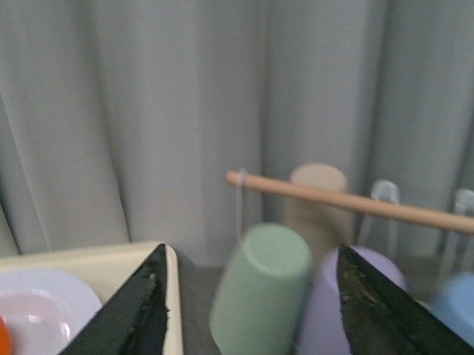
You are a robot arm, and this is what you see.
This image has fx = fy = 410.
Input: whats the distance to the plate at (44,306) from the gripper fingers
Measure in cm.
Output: 43.3 centimeters.
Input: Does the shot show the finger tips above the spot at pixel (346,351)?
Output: Yes.
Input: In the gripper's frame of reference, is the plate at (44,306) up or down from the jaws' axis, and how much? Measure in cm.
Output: Down by 30.2 centimeters.
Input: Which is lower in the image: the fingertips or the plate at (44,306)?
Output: The plate at (44,306).
